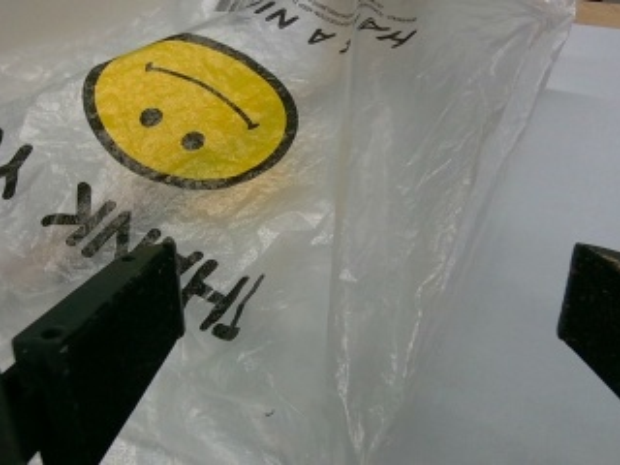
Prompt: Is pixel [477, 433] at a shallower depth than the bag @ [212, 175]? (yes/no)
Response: Yes.

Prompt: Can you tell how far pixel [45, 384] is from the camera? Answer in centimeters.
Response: Roughly 6.2 centimeters.

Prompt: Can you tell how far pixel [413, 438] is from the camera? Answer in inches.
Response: Roughly 5.5 inches.

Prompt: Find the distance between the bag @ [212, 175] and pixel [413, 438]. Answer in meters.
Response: Roughly 0.144 meters.

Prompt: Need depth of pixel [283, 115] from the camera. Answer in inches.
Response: Roughly 8.8 inches.

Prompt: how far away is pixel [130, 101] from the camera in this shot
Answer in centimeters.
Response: Roughly 22.5 centimeters.

